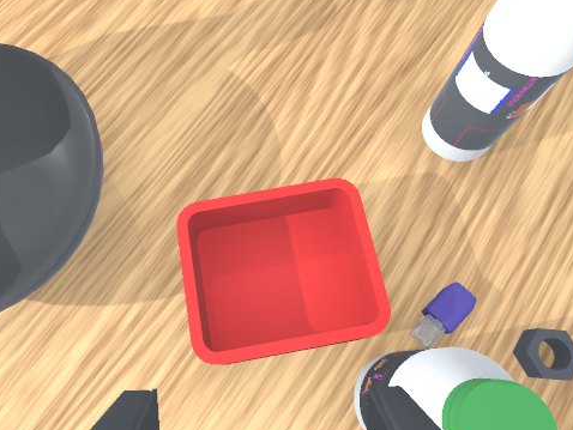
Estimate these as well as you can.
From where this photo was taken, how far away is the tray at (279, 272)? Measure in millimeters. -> 249 millimeters.
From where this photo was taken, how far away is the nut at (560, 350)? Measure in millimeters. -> 237 millimeters.
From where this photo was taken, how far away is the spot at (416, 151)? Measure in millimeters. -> 283 millimeters.
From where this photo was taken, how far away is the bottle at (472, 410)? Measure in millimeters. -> 131 millimeters.
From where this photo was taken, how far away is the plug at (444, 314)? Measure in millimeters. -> 235 millimeters.
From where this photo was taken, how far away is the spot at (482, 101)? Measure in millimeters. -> 228 millimeters.
